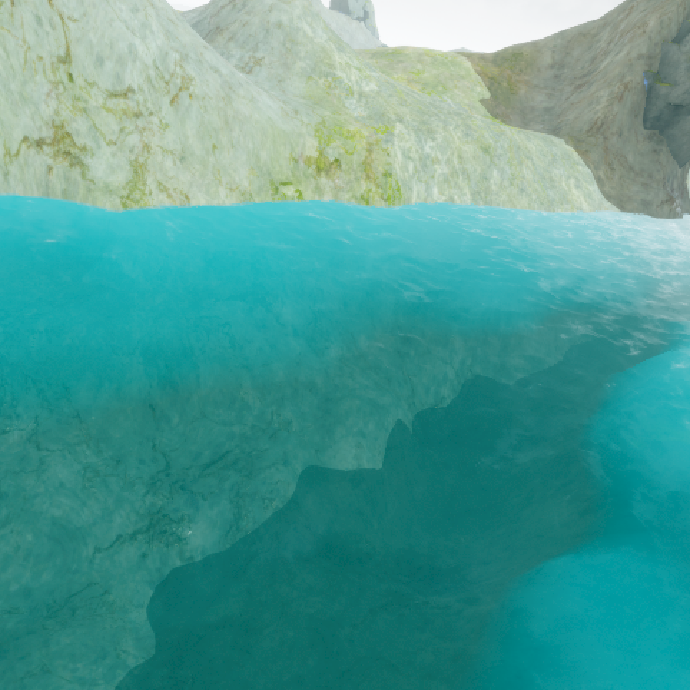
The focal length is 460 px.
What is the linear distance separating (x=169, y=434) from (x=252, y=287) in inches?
247

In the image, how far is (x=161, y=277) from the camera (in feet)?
55.1

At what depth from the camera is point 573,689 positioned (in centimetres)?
883

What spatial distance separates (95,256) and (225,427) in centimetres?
796

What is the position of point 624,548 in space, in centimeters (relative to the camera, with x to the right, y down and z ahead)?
(720, 524, 1159)

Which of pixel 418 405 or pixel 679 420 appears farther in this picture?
pixel 418 405

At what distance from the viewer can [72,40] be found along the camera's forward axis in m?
16.6

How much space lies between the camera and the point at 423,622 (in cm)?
1223

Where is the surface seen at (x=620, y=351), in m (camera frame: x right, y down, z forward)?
(16.56, 0.38, 27.08)

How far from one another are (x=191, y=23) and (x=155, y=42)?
1099 centimetres

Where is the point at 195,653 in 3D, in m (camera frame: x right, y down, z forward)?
(-4.04, 8.36, 12.53)

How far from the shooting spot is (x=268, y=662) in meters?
12.2

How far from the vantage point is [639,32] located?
34854 mm

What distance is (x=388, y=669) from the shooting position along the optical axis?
449 inches

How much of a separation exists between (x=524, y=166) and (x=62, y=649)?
1229 inches

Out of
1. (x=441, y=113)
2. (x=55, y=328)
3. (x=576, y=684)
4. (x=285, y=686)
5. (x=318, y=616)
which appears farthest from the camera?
(x=441, y=113)

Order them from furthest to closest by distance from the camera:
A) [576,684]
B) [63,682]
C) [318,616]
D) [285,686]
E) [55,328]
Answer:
[55,328] → [318,616] → [285,686] → [63,682] → [576,684]

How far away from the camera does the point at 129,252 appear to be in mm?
16594

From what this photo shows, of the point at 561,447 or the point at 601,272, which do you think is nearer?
the point at 561,447

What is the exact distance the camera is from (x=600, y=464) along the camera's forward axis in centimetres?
1595

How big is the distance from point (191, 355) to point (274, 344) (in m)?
3.08

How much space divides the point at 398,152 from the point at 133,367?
17.3 m

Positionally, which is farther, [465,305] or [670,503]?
[465,305]
